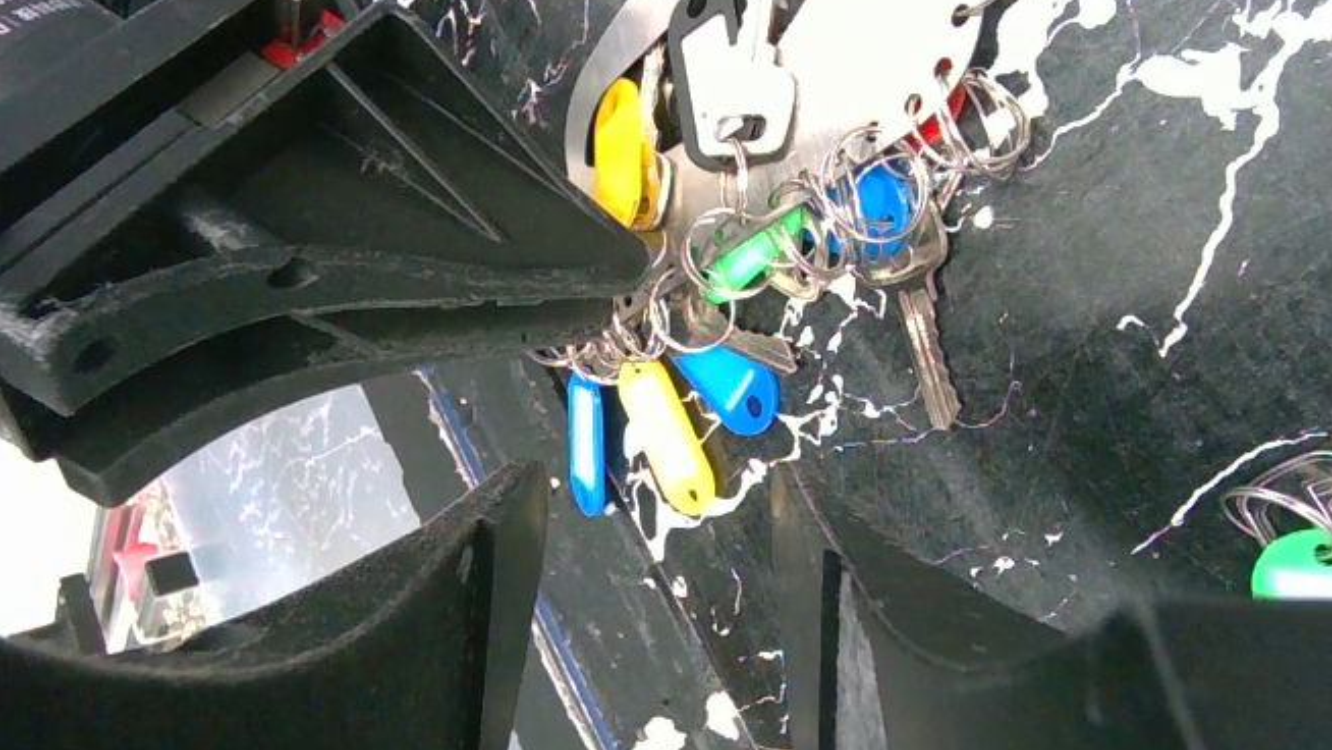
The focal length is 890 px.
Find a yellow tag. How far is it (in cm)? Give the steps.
Location: (646, 388)
Opposite edges: (633, 363), (702, 513)
Apparent size = sqrt((702 - 633)^2 + (513 - 363)^2) = 165 px
Real size: about 4.7 cm
Depth = focal length * real size / apparent size = 890 * 4.7 / 165 = 25.4 cm
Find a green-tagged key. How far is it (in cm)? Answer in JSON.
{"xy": [744, 265], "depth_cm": 21.4}
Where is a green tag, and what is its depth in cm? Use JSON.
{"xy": [1306, 567], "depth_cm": 14.4}
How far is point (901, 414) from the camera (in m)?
0.200
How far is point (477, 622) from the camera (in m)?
0.101
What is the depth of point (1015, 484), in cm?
18.3
